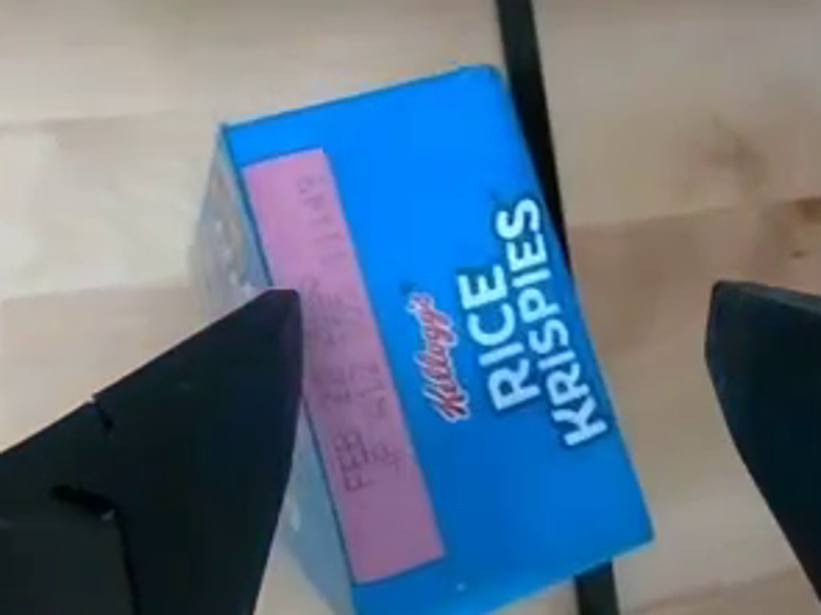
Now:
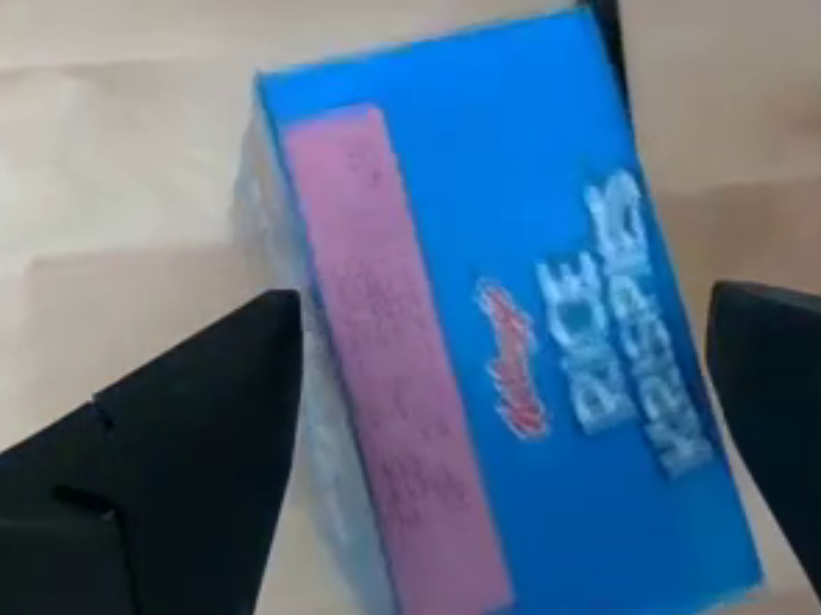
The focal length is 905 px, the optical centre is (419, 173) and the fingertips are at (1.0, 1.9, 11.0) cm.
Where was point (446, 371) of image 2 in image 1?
[382, 364]
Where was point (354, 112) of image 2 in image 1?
[307, 156]
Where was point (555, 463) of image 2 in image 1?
[475, 438]
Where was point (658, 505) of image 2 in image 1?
[560, 471]
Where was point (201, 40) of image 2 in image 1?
[162, 97]
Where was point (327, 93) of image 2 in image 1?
[282, 140]
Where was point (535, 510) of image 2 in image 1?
[460, 477]
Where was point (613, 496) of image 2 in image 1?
[523, 465]
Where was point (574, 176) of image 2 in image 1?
[486, 203]
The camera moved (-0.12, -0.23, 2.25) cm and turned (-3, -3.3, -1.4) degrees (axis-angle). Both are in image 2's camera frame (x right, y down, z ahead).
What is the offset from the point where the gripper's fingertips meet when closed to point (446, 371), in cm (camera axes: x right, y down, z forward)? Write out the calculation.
Match in image 1: (382, 364)
Lens distortion: small
Without the rotation = (382, 364) rotated by (3, 3.3, 1.4) degrees = (430, 315)
Disparity in y = 315 − 371 = -56 px
Pixels from centre = 315 − 173 = 142 px
Depth = (focal length × move down − pixels from centre × move ahead) ÷ disparity = (905 × (-0.23) − 142 × 2.25) ÷ (-56) = (-208.15 − 319.5) ÷ (-56) = -527.65 ÷ (-56) = 9.4 cm
Right of the camera = (x − centre x) × depth ÷ focal length = (446 − 419) × 9.4 ÷ 905 = 0.3 cm
Down from the camera = (y − centre y) × depth ÷ focal length = (371 − 173) × 9.4 ÷ 905 = 2.1 cm
From the fingertips = (right, down, depth) − fingertips = (0.3, 2.1, 9.4) − (1.0, 1.9, 11.0) = (-0.7, 0.2, -1.6) cm
Would closing now pinch that exact spot? yes
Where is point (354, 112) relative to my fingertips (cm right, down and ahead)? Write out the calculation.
Match in image 1: (307, 156)
Lens distortion: small
Without the rotation = (307, 156) rotated by (3, 3.3, 1.4) degrees = (360, 107)
Disparity in x = 360 − 354 = 6 px, too small to triangulate
Depth ≈ 10.0 cm
Right of the camera = (x − centre x) × depth ÷ focal length = (354 − 419) × 10.0 ÷ 905 = -0.7 cm
Down from the camera = (y − centre y) × depth ÷ focal length = (112 − 173) × 10.0 ÷ 905 = -0.7 cm
From the fingertips = (right, down, depth) − fingertips = (-0.7, -0.7, 10.0) − (1.0, 1.9, 11.0) = (-1.7, -2.6, -1.0) cm
Would closing now pinch that exact spot? no
